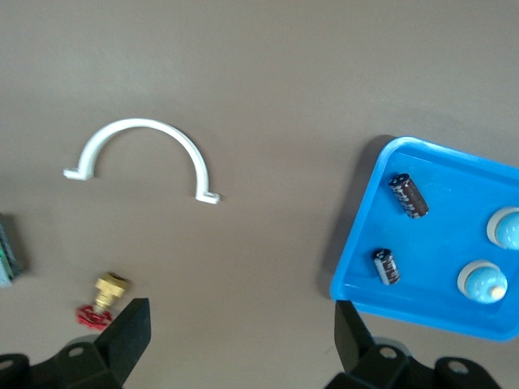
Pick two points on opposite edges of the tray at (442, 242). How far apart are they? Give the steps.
Real size ≈ 26.7 cm
Edge pixels: (421, 324), (459, 151)
Apparent size = √((459 - 421)² + (324 - 151)²) = 177 px
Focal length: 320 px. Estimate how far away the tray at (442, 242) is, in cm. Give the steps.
Depth = focal length · real size / apparent size = 320 · 26.7 / 177 = 48.3 cm
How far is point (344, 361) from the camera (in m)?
0.132
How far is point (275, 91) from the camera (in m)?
0.412
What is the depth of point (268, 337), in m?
0.510
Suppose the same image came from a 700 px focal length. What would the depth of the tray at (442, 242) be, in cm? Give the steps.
Depth = focal length · real size / apparent size = 700 · 26.7 / 177 = 105.6 cm
